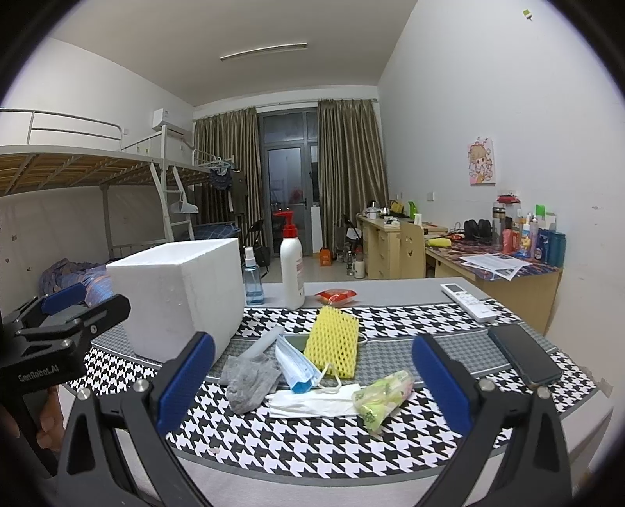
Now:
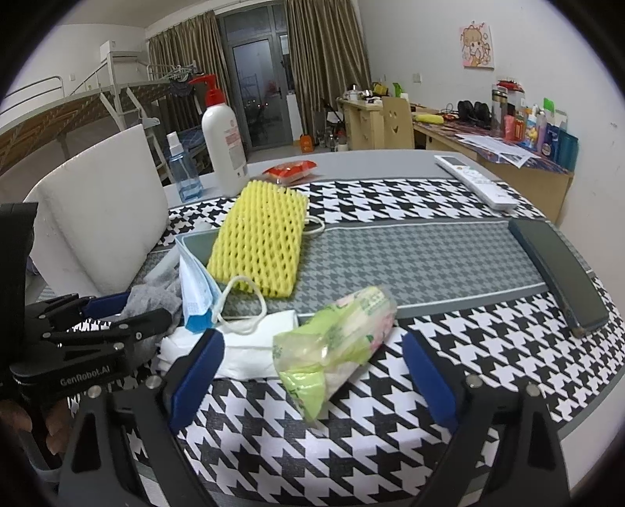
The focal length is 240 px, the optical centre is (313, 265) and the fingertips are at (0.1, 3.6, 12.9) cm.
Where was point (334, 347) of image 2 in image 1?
[388, 393]
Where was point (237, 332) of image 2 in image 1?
[327, 392]
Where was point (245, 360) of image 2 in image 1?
[333, 406]
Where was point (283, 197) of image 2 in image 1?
[345, 319]
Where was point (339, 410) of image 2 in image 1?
[387, 428]
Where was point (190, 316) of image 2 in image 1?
[297, 382]
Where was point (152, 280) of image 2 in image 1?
[249, 358]
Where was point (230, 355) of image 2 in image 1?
[325, 404]
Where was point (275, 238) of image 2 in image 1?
[343, 344]
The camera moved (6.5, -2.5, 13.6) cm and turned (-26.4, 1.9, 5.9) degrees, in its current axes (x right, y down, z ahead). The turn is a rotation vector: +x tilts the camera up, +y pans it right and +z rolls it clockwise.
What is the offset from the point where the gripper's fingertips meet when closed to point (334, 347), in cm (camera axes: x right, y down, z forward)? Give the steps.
In image 1: (388, 393)
Lens distortion: too large to triangulate
Depth ≈ 11.0 cm
Right of the camera = (x − centre x) × depth / focal length = (334 − 313) × 11.0 / 240 = 1.0 cm
Down from the camera = (y − centre y) × depth / focal length = (347 − 265) × 11.0 / 240 = 3.8 cm
From the fingertips = (right, down, depth) − fingertips = (1.0, 3.8, 11.0) − (0.1, 3.6, 12.9) = (0.9, 0.2, -1.9) cm
If I closed now, would that point be between the fingertips? yes
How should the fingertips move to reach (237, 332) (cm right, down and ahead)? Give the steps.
In image 1: (327, 392)
Lens distortion: too large to triangulate
Depth ≈ 14.7 cm
Right of the camera ≈ -5.0 cm
Down from the camera ≈ 4.3 cm
From the fingertips = (right, down, depth) − fingertips = (-5.0, 4.3, 14.7) − (0.1, 3.6, 12.9) = (-5.1, 0.7, 1.8) cm
If I closed now, would that point be between the fingertips? no
